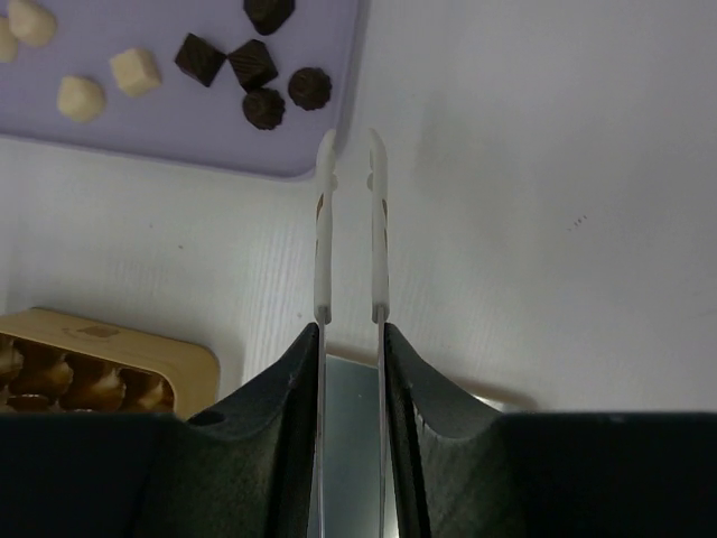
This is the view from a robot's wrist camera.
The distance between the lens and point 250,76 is 11.6 in.
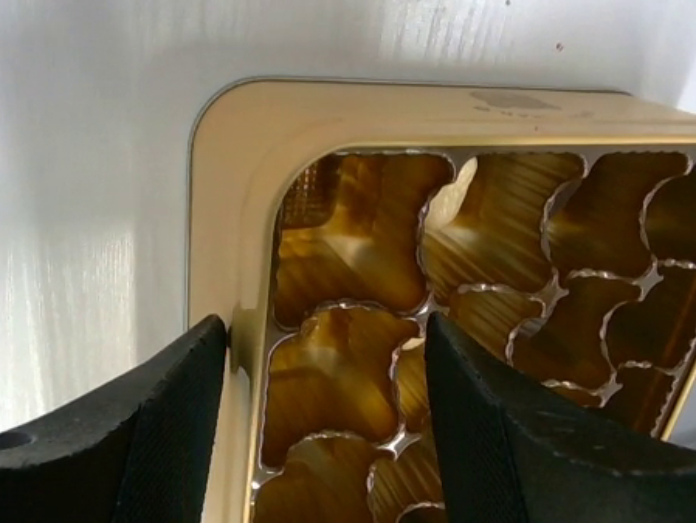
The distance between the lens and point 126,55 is 5.6 in.
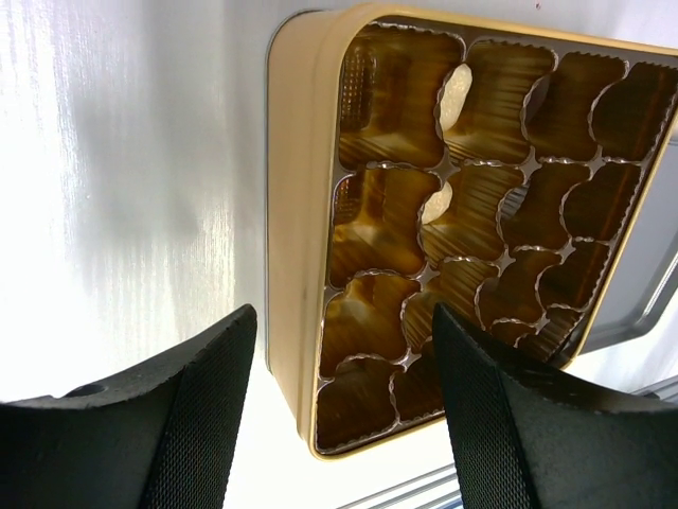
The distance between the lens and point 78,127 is 5.3 in.
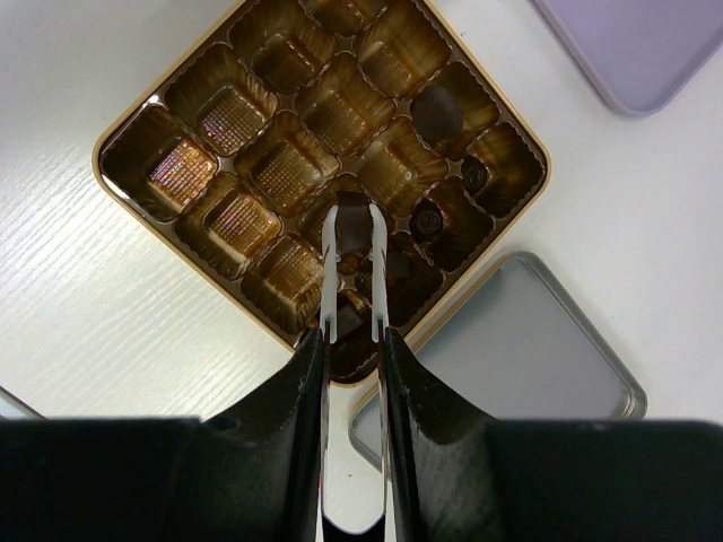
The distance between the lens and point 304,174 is 10.0 in.
